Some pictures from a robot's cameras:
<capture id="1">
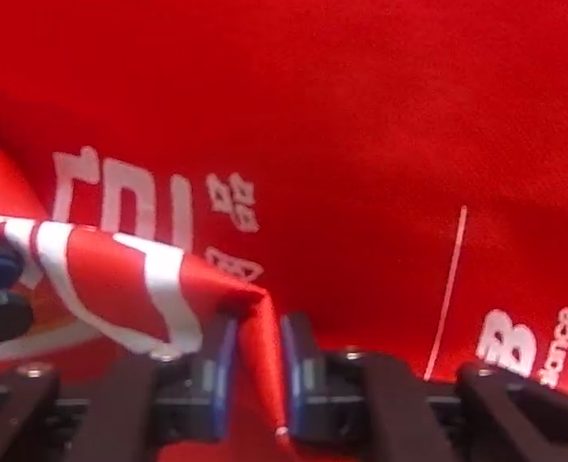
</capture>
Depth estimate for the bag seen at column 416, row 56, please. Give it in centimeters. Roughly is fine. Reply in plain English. Looks like 14 cm.
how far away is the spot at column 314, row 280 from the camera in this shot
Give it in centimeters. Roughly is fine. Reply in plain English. 17 cm from the camera.
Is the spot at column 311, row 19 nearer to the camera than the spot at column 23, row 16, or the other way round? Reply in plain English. The closer one is the spot at column 311, row 19.
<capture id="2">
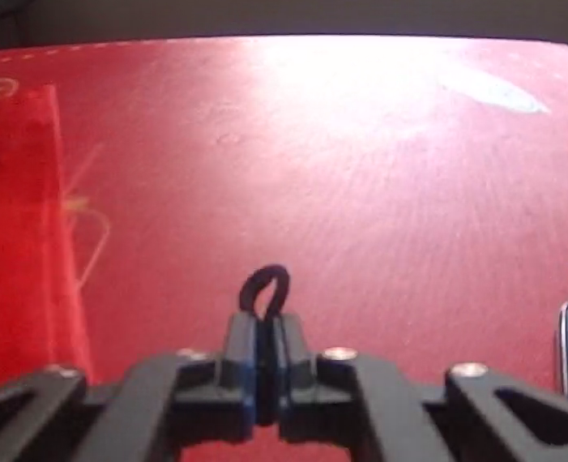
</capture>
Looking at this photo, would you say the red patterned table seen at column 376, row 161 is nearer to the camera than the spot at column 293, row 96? Yes
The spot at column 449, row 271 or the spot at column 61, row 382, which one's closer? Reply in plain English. The spot at column 61, row 382 is closer to the camera.
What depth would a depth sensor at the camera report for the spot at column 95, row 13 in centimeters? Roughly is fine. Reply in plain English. 136 cm.
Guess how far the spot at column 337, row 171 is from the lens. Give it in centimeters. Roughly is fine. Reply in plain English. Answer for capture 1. I'd say 16 cm.
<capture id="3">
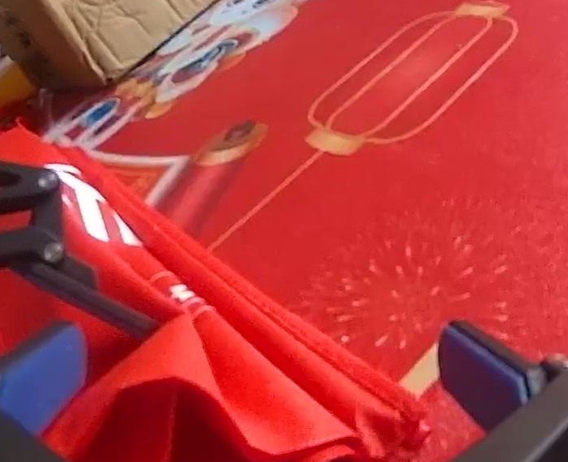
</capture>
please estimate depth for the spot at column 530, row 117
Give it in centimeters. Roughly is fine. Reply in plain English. The camera is 25 cm from the spot at column 530, row 117.
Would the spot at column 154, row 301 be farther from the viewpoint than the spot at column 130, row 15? No
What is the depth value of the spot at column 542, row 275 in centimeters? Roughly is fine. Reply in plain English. That's 19 cm.
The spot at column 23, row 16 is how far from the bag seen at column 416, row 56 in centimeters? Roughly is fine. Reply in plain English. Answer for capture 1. Estimated: 14 cm.
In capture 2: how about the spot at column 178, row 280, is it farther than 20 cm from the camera Yes
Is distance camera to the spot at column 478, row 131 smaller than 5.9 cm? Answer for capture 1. No
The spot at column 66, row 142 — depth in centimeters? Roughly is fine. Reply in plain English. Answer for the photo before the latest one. Depth: 44 cm.
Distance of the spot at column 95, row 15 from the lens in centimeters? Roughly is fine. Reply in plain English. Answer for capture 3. 53 cm or so.
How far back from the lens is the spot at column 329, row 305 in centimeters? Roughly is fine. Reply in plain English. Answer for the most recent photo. The depth is 23 cm.
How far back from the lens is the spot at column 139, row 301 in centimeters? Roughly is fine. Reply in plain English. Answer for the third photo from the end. It's roughly 17 cm from the lens.
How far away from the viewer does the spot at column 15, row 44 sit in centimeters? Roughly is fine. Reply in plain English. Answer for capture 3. It's roughly 58 cm from the lens.
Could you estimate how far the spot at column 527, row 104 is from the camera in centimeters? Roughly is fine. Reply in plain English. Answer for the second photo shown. The spot at column 527, row 104 sits about 47 cm away.
